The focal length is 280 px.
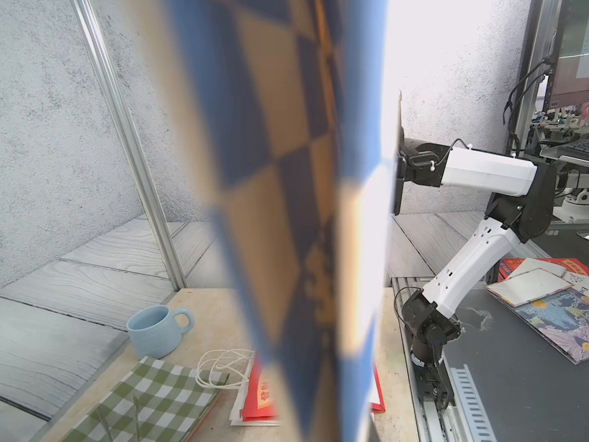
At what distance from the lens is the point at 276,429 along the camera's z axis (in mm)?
478

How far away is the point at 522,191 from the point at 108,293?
908mm

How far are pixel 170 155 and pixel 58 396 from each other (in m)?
0.559

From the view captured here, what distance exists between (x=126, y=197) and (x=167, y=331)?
377mm

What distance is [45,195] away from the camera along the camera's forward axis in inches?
26.17

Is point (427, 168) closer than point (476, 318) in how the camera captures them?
Yes

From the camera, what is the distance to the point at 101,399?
1.952 ft

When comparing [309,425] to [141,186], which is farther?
[141,186]

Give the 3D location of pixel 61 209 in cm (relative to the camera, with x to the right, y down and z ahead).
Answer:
(-49.7, -2.0, 69.0)

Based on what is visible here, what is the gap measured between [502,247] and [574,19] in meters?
0.382

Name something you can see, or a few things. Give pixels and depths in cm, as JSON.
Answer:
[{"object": "flat green checked bag", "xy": [122, 406], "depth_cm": 55.1}]

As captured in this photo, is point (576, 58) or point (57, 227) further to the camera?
point (57, 227)

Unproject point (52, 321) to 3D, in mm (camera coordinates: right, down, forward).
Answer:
(-474, 190, 620)

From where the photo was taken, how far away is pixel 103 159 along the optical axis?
2.568ft

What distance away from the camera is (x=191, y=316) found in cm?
74.8

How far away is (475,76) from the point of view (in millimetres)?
606

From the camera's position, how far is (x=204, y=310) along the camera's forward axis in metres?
0.808

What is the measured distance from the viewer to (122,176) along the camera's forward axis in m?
0.828
